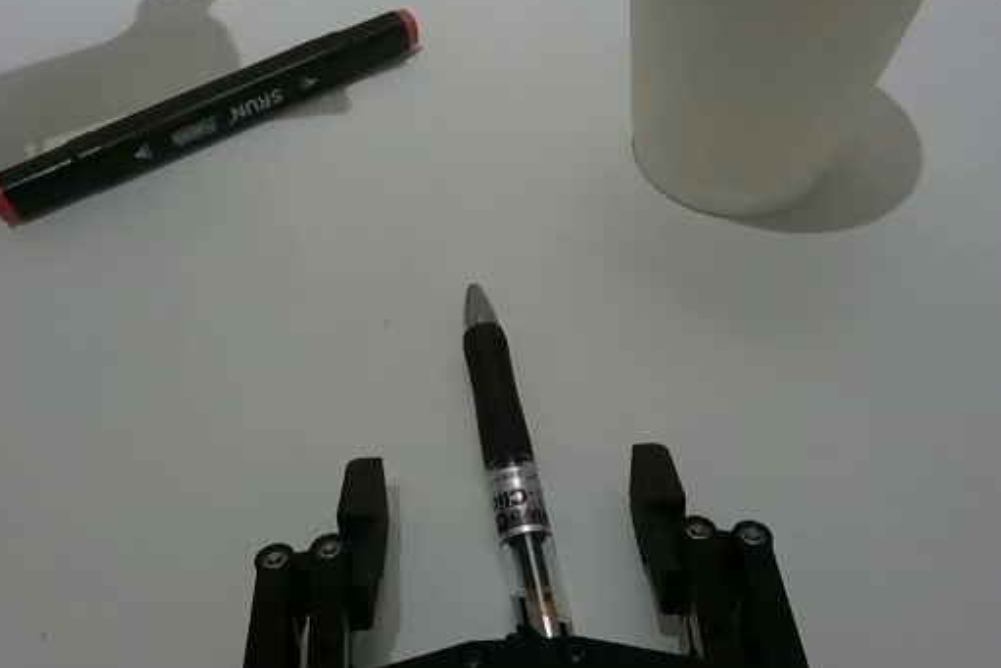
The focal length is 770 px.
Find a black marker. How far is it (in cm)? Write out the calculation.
Pixel: (104, 157)
Opposite edges: (192, 89), (214, 141)
Size in the image = √((214 - 192)² + (141 - 89)²) = 56 px
Physical size ≈ 1.9 cm
Depth = focal length · physical size / size in the image = 770 · 1.9 / 56 = 26.1 cm
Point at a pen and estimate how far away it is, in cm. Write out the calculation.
Pixel: (525, 541)
Opposite edges: (486, 468), (534, 457)
Size in the image = √((534 - 486)² + (468 - 457)²) = 49 px
Physical size ≈ 1.2 cm
Depth = focal length · physical size / size in the image = 770 · 1.2 / 49 = 18.9 cm
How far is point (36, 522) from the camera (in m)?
0.189
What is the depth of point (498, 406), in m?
0.193
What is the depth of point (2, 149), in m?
0.269
